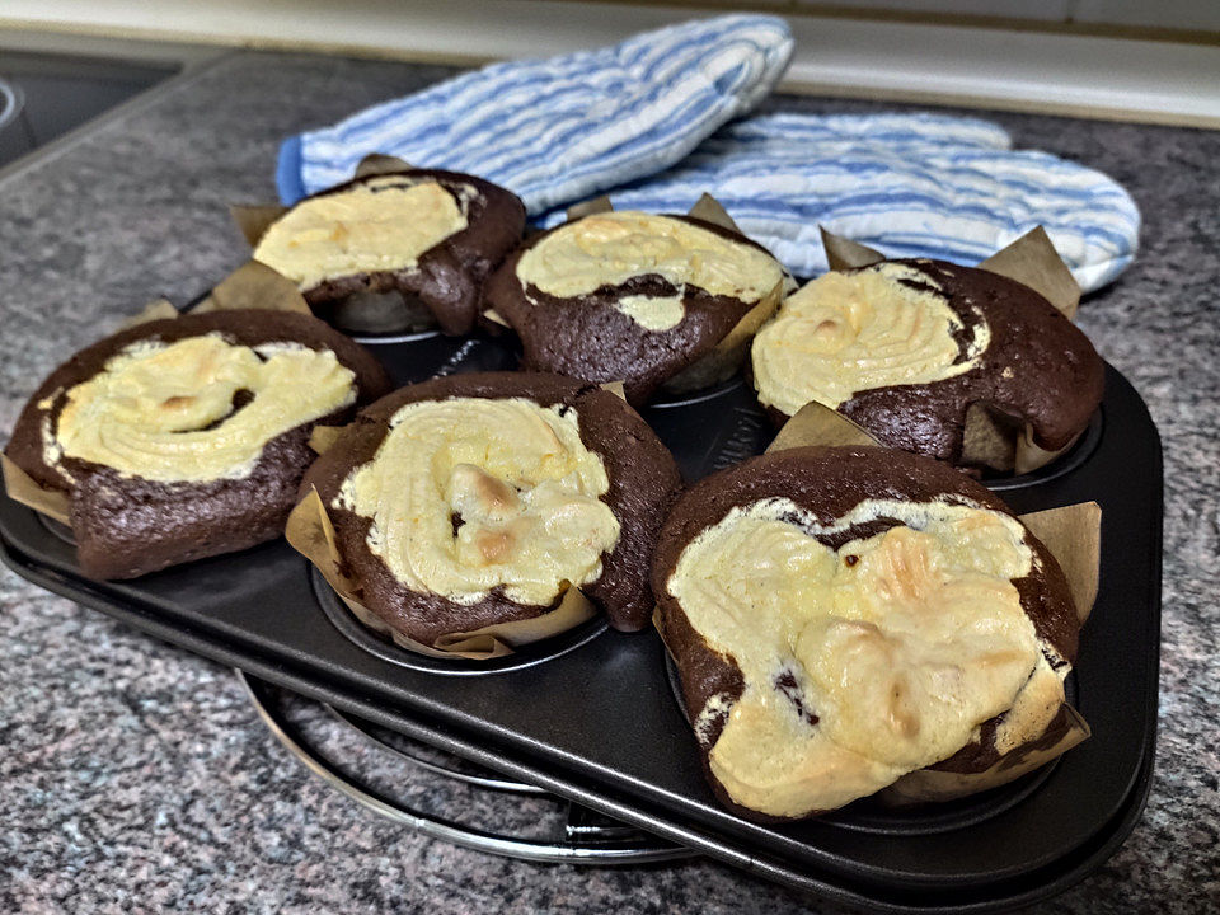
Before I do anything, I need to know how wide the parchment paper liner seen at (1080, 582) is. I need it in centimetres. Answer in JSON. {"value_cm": 10.0}
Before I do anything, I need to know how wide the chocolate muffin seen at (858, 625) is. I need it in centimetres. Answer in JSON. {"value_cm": 9.2}
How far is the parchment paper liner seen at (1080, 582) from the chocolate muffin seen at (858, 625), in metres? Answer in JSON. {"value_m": 0.064}
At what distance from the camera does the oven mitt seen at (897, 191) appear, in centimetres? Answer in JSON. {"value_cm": 49.9}
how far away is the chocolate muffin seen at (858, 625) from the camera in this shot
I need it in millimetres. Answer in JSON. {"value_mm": 318}
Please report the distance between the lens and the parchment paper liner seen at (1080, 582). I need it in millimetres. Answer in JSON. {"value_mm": 346}
